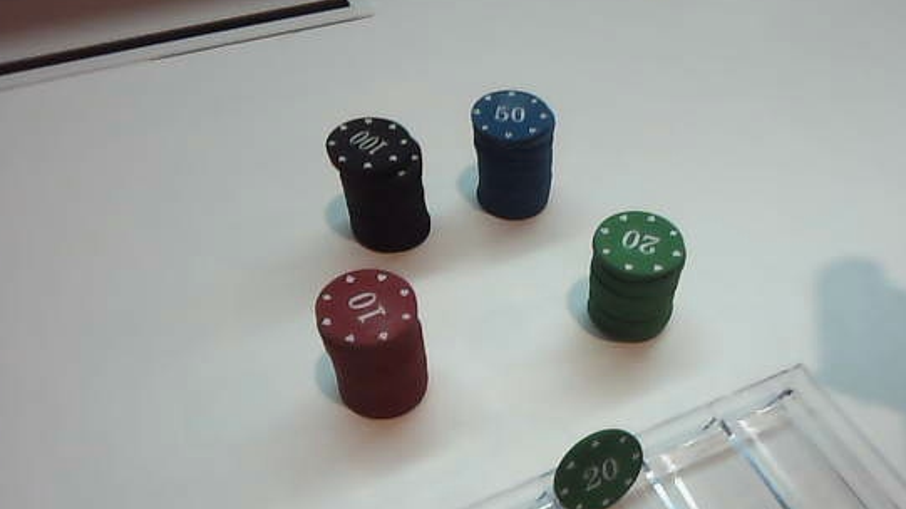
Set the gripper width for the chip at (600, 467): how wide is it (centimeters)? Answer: roughly 3.7 centimeters
